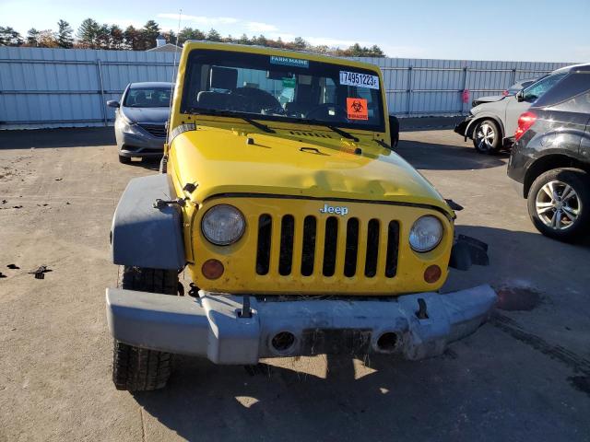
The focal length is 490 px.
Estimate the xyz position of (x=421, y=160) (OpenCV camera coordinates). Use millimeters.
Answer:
(2847, -1356, 11039)

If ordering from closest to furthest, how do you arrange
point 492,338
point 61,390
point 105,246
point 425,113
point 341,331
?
1. point 341,331
2. point 61,390
3. point 492,338
4. point 105,246
5. point 425,113

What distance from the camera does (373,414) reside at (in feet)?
9.23

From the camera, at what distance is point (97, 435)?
256cm

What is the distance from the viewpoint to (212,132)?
3.65 m

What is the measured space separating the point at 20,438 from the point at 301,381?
156 cm

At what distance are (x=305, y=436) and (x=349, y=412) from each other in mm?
328

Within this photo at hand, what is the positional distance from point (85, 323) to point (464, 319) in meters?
2.69

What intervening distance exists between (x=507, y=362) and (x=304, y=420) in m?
1.55

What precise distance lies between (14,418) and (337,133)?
2930 mm

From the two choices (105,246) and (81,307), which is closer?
(81,307)

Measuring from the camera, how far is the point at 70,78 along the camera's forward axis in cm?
1588

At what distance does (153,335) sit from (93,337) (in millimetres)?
1483

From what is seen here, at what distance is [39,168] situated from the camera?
944cm

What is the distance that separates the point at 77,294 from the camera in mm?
4141

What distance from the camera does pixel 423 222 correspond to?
273cm

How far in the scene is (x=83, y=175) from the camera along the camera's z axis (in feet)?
28.9

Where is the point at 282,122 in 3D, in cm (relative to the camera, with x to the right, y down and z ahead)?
(-10, -79, 398)

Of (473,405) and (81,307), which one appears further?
(81,307)

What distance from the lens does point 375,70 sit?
172 inches

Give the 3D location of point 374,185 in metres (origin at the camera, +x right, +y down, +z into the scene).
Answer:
(0.45, -0.20, 2.79)

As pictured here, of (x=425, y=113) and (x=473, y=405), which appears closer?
(x=473, y=405)

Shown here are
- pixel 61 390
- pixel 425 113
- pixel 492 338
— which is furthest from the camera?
pixel 425 113
